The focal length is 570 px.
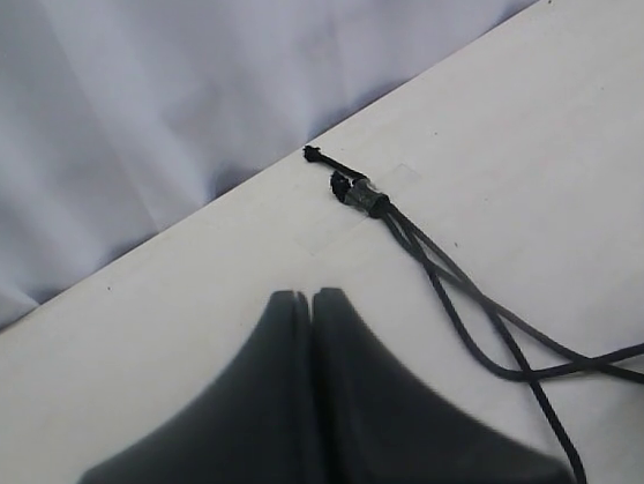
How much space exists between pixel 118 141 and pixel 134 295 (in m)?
0.145

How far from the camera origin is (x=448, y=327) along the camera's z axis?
0.463 m

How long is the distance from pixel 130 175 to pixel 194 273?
0.360ft

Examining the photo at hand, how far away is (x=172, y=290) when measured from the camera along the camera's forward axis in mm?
534

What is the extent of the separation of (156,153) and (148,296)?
13.5 centimetres

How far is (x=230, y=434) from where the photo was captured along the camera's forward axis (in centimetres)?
6.6

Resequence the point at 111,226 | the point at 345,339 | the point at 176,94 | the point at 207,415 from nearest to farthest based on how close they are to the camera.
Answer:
the point at 207,415 → the point at 345,339 → the point at 176,94 → the point at 111,226

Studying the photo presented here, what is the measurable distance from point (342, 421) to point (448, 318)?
16.22 inches

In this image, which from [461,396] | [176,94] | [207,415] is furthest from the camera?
[176,94]

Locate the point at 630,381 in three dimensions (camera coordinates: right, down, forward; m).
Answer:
(0.215, 0.097, 0.415)

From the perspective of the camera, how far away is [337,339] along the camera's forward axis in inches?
3.69

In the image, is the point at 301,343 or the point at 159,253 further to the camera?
the point at 159,253

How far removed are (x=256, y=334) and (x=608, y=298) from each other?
43.1 cm

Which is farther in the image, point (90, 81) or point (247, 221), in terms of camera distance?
point (247, 221)

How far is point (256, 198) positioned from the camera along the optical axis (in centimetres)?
59.4

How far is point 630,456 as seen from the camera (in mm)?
385

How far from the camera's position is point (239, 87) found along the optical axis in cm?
54.3

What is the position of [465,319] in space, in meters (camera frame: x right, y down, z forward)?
(0.115, 0.062, 0.465)

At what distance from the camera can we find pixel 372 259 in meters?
0.519

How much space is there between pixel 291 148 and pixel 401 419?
1.901 ft

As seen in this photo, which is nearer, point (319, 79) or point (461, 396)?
point (461, 396)

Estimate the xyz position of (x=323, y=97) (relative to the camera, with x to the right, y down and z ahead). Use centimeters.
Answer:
(0.2, -16.0, 62.2)

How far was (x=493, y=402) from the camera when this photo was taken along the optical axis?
1.380 feet
